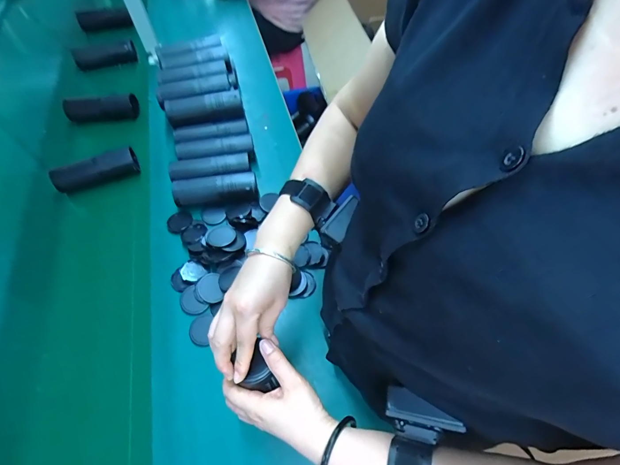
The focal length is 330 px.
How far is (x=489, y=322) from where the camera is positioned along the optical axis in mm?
155

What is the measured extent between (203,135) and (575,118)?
2.269 feet

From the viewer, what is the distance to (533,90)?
6.18 inches

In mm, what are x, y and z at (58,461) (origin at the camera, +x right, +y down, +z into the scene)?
(-552, 502, 713)

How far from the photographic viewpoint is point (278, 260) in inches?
13.82

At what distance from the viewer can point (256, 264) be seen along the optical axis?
0.354 m

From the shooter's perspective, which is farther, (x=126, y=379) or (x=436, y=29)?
(x=126, y=379)

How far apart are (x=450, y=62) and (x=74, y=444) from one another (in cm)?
99.8

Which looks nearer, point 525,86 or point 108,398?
point 525,86

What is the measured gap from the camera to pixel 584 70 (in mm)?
140

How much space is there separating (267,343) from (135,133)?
80.8 centimetres

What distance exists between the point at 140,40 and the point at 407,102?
1.428m

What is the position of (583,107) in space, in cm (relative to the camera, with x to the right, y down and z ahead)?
(11.9, -5.4, 14.1)

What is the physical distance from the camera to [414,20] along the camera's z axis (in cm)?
22.9

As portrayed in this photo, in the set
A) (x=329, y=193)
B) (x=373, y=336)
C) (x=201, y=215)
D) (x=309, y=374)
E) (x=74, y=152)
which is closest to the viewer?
(x=373, y=336)

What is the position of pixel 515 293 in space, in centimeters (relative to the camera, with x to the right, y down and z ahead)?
(9.3, 2.8, 14.8)

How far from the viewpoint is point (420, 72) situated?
0.200 meters

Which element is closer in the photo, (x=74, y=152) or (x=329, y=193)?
(x=329, y=193)

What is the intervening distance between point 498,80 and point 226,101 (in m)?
0.654

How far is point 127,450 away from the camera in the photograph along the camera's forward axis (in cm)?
75.3

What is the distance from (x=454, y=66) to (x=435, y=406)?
0.280 meters

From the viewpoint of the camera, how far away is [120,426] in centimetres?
77.2

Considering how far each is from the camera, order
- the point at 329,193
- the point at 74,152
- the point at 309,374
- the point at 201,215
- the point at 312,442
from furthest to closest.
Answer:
the point at 74,152 > the point at 201,215 > the point at 309,374 > the point at 329,193 > the point at 312,442
